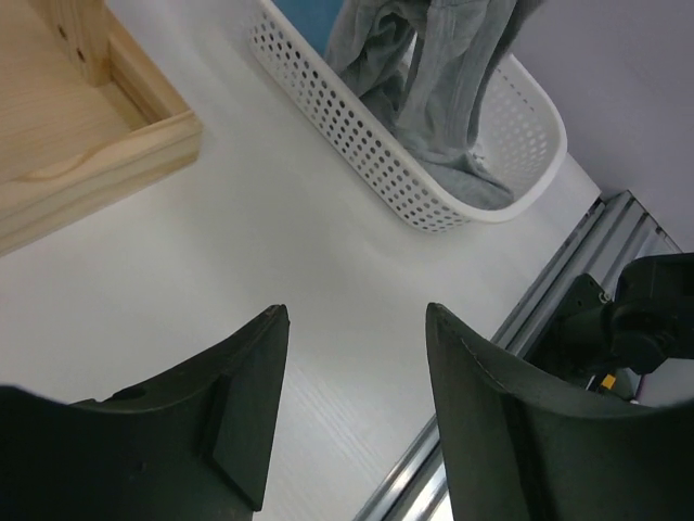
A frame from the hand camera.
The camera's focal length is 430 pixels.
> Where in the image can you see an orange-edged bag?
I can't answer that: there isn't an orange-edged bag in the photo.
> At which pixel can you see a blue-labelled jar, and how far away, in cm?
The camera can't see the blue-labelled jar from here.
